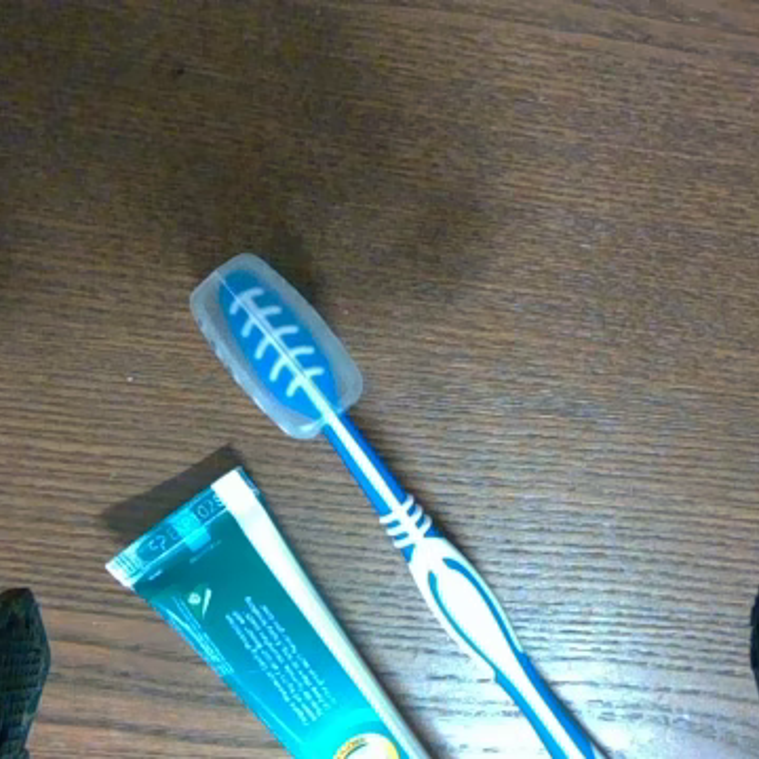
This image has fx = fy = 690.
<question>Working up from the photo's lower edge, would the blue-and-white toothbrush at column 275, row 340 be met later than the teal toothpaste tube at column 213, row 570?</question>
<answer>Yes</answer>
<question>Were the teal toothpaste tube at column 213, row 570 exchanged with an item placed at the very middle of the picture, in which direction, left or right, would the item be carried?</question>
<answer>Left</answer>
